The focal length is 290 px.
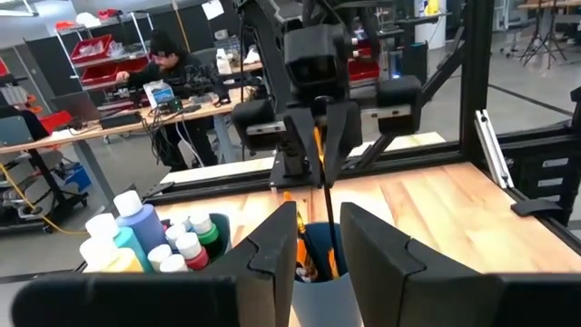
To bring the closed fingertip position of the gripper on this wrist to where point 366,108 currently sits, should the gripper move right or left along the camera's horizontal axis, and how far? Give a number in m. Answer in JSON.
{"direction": "right", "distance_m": 0.062}

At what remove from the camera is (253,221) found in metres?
0.559

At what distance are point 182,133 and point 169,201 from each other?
165.8cm

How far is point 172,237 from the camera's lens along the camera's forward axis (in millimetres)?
382

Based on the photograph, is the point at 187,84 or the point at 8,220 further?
the point at 8,220

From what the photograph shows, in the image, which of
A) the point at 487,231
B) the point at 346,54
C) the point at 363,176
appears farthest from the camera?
the point at 363,176

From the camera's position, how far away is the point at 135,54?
4064 millimetres

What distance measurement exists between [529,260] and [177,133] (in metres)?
2.220

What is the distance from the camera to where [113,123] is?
2.035 meters

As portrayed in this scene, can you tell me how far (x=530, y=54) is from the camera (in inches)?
166.20

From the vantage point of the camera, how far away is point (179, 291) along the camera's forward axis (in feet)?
0.114

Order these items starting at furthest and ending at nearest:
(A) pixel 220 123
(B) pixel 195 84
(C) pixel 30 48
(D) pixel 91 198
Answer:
1. (C) pixel 30 48
2. (D) pixel 91 198
3. (A) pixel 220 123
4. (B) pixel 195 84

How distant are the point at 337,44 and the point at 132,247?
31.7 centimetres

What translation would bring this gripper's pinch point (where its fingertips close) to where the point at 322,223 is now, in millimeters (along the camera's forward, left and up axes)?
(209, -22, -43)

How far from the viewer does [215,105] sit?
6.492ft

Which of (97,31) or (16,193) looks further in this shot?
(97,31)

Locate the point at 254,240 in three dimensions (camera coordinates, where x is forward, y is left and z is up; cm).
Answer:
(7.4, 1.0, -1.9)

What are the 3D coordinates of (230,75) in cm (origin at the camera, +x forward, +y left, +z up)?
(201.0, 43.1, 61.8)

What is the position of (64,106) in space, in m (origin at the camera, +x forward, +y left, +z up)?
(2.339, 1.835, 0.478)

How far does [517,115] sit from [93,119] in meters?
3.721

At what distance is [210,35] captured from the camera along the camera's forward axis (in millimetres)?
4265

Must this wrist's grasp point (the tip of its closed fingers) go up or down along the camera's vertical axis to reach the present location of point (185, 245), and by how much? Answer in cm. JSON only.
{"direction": "down", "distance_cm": 7.9}

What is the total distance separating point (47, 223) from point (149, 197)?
8.126 ft

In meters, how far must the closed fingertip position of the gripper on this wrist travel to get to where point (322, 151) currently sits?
0.164

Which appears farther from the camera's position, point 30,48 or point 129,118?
point 30,48

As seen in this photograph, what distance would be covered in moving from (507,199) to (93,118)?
270.0 centimetres

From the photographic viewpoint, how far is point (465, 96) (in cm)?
55.6
